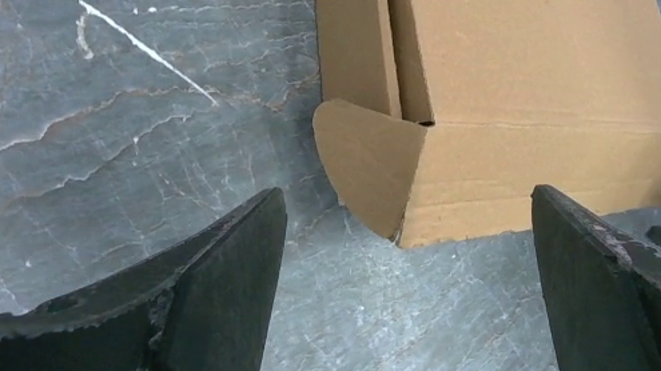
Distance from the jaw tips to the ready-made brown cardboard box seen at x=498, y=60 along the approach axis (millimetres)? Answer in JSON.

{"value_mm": 109}

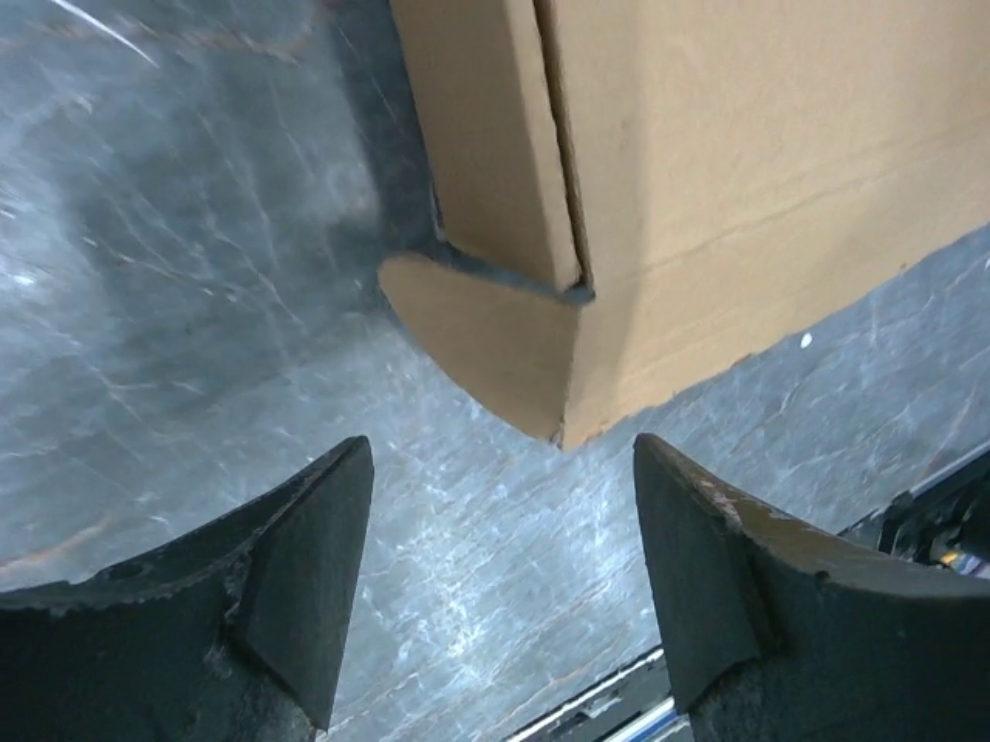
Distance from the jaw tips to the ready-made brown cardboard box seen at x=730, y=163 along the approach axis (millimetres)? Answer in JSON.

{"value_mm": 41}

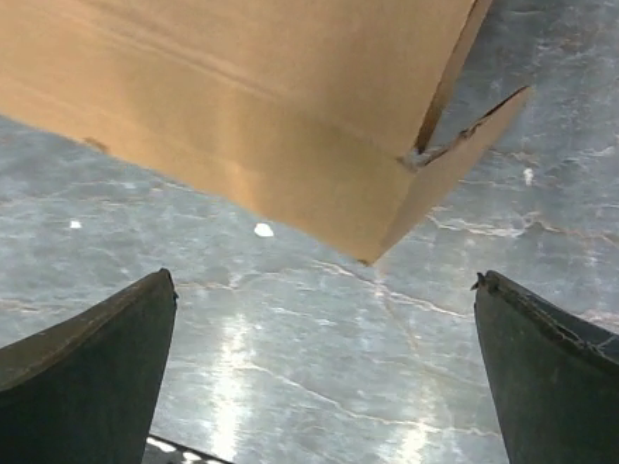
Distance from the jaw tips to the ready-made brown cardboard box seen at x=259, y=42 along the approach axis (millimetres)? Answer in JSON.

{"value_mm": 34}

